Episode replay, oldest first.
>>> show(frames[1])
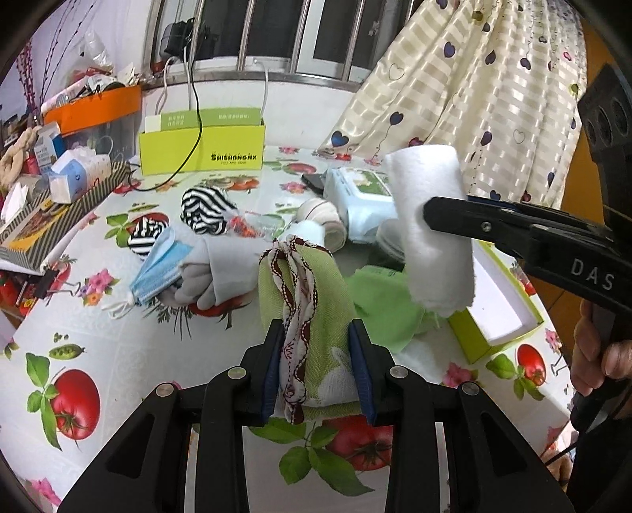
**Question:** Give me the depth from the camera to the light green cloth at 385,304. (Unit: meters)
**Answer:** About 0.193 m.

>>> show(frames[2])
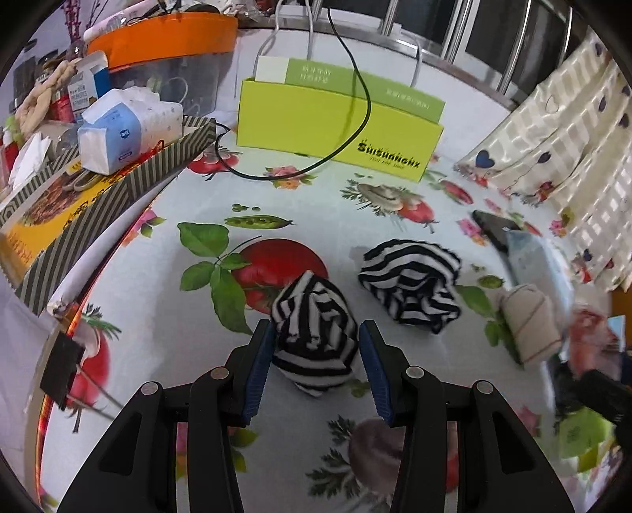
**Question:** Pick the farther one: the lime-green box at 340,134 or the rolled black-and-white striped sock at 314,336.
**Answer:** The lime-green box.

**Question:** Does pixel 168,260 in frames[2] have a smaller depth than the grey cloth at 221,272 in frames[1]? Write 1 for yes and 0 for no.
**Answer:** 1

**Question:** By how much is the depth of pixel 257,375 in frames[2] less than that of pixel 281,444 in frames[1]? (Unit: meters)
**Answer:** 0.047 m.

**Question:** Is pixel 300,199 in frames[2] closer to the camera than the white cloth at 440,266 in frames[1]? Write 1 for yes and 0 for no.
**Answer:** 0

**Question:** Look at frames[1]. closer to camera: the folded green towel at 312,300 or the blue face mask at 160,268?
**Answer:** The folded green towel.

